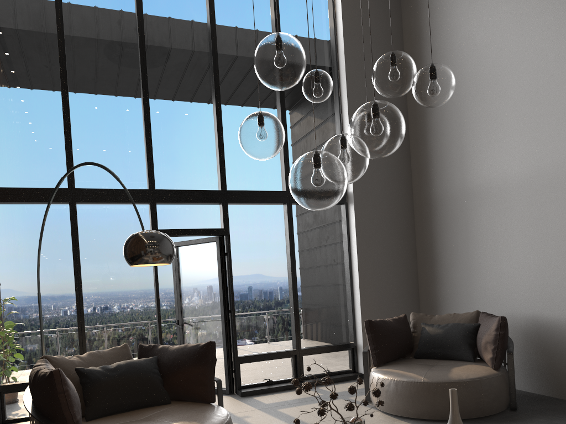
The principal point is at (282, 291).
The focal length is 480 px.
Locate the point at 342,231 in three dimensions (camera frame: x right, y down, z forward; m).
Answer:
(0.81, -0.81, 6.64)

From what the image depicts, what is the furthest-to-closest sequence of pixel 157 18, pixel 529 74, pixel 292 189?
pixel 157 18 > pixel 529 74 > pixel 292 189

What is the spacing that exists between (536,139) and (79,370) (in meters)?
4.77

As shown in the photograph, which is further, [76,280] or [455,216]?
[455,216]

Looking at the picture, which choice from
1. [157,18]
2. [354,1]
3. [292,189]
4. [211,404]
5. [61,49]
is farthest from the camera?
[354,1]

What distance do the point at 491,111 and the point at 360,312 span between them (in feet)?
9.26

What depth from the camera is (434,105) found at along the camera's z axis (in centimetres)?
216

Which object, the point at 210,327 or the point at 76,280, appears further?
the point at 210,327

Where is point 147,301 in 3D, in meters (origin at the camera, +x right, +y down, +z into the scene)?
(-1.58, 0.12, 5.66)

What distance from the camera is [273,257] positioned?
6.25 m

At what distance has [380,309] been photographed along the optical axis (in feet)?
21.4

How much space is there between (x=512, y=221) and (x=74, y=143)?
489 centimetres

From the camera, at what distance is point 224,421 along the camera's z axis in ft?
11.4

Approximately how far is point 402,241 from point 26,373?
16.1ft

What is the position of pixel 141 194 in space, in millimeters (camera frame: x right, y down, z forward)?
(-1619, -1103, 5547)

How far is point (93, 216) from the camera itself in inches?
215

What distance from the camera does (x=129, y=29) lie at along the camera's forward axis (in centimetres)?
562

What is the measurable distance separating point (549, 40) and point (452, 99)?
1355 millimetres

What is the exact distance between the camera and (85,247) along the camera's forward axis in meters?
5.42

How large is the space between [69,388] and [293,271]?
143 inches

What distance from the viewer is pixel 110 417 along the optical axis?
3595 millimetres

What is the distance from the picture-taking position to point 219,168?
19.3 feet

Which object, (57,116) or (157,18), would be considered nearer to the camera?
(57,116)
